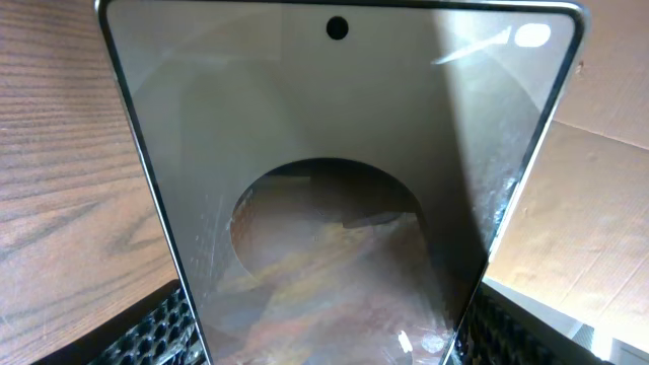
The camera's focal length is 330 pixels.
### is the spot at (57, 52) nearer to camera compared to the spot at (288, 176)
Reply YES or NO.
NO

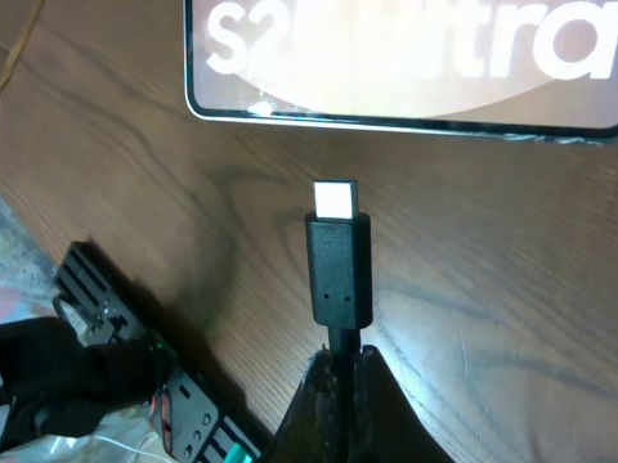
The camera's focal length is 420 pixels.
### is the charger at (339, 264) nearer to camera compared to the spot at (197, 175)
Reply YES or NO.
YES

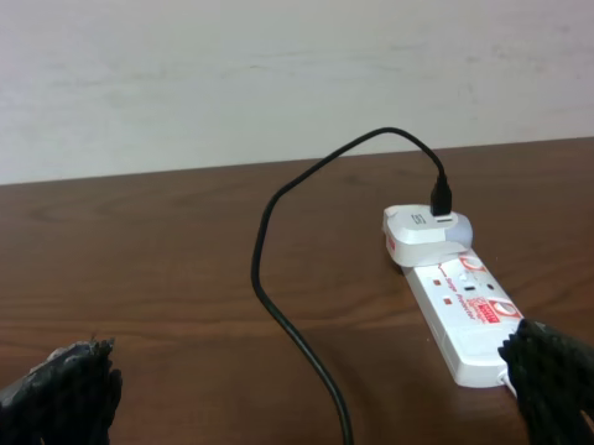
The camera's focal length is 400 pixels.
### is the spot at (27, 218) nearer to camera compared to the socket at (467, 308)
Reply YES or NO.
NO

